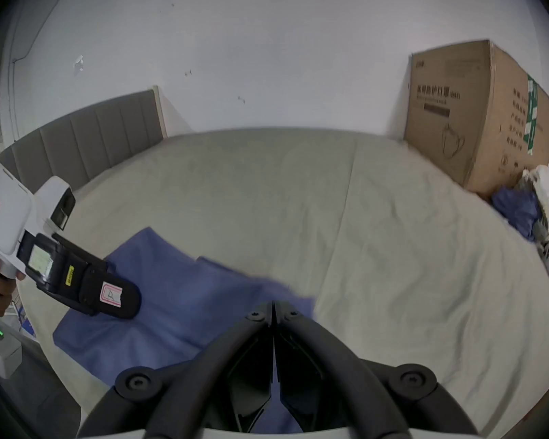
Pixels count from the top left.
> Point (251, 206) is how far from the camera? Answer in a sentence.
Point (251, 206) is at a depth of 350mm.
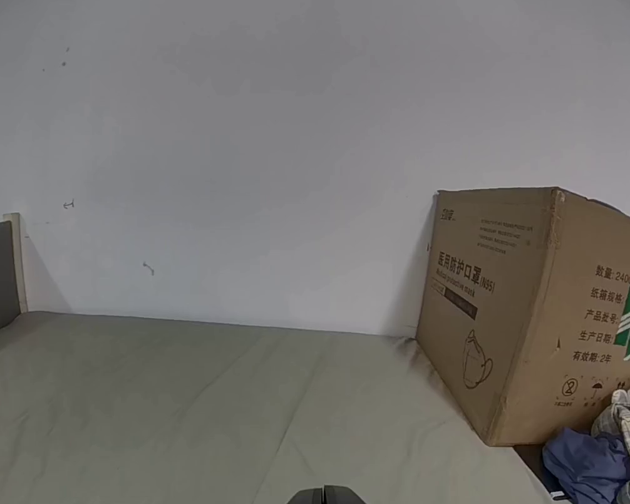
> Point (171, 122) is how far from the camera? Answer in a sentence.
Point (171, 122) is at a depth of 1075mm.
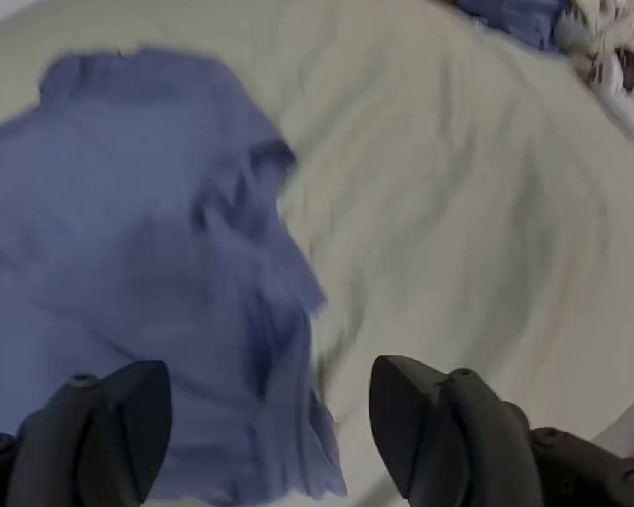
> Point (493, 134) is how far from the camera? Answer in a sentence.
Point (493, 134) is at a depth of 268mm.
